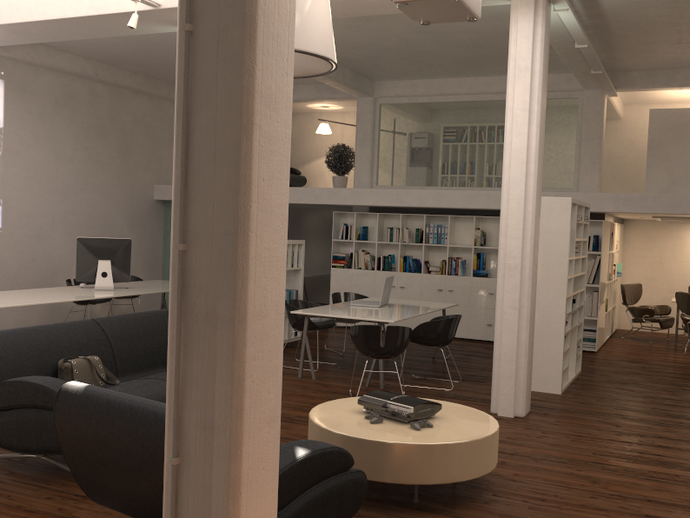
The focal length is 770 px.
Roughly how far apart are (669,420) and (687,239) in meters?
9.65

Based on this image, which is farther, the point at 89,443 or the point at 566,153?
the point at 566,153

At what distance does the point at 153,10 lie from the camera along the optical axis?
10.5 meters

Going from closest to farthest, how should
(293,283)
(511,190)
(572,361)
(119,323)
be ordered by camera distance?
(119,323) < (511,190) < (572,361) < (293,283)

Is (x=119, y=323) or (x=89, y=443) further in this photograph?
(x=119, y=323)

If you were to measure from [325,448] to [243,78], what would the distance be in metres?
2.49

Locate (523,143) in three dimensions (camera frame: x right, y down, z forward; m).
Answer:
(2.09, -1.34, 9.01)

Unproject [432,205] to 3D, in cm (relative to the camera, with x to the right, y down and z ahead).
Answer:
(173, -106, 1525)

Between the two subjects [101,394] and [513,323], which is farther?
[513,323]

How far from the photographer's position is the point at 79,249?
507 inches

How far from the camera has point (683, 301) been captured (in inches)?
584

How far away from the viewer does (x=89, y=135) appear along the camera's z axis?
16.1m

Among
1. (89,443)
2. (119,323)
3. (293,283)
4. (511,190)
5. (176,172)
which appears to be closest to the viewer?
(176,172)

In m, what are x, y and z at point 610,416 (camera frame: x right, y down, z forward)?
(3.24, 1.92, 9.38)

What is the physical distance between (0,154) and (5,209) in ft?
3.29

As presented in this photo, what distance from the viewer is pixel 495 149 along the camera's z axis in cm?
1578

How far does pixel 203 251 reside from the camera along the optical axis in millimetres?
3350

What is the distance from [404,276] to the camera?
52.4 ft

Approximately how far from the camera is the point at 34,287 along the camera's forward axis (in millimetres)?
14946

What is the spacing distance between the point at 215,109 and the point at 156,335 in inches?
224

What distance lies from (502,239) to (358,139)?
8163 mm

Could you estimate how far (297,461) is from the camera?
455cm

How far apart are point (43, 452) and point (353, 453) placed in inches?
100
